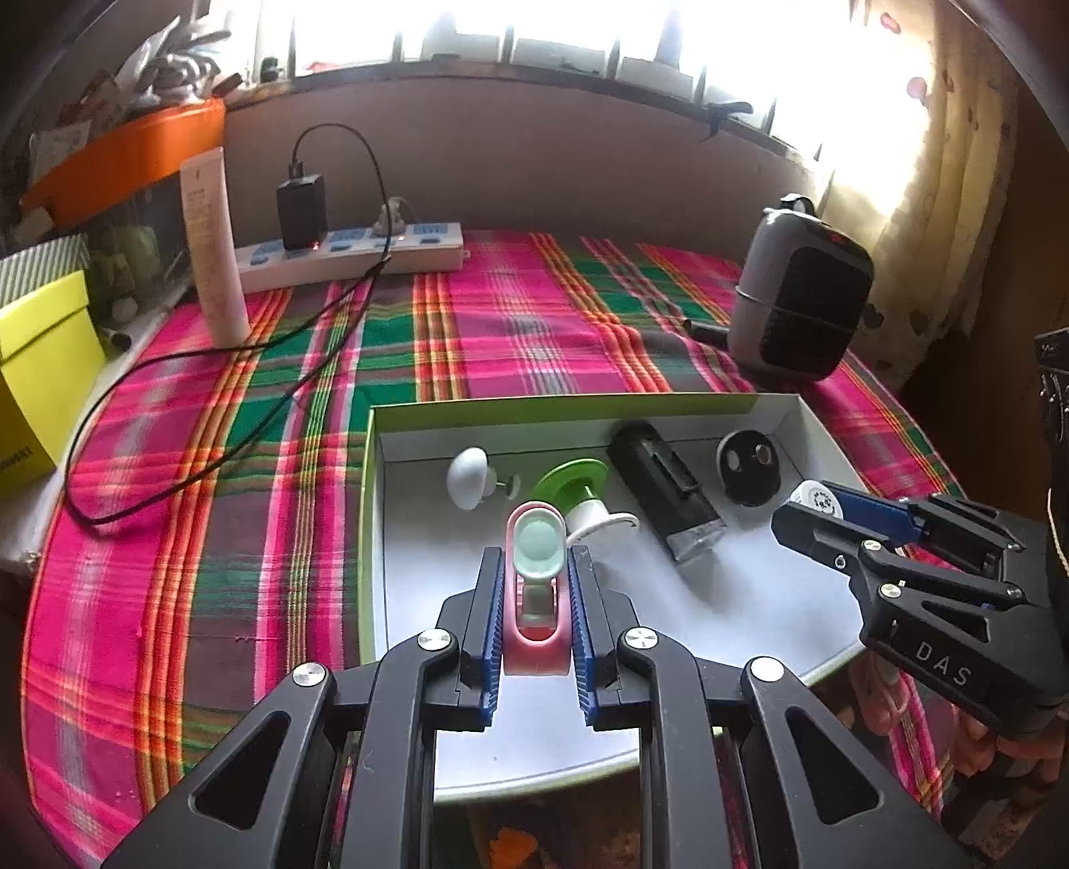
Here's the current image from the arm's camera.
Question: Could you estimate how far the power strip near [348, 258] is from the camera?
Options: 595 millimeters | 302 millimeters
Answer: 302 millimeters

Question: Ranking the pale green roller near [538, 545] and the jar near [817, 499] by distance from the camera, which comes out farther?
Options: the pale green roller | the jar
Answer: the jar

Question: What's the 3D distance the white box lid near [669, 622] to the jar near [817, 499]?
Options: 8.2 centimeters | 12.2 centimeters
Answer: 8.2 centimeters

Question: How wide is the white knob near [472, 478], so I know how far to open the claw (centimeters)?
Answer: 2.1 centimeters.

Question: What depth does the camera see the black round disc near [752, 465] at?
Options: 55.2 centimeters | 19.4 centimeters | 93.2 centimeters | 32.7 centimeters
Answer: 19.4 centimeters

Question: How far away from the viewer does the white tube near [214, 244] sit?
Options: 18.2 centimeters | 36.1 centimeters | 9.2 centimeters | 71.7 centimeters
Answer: 18.2 centimeters

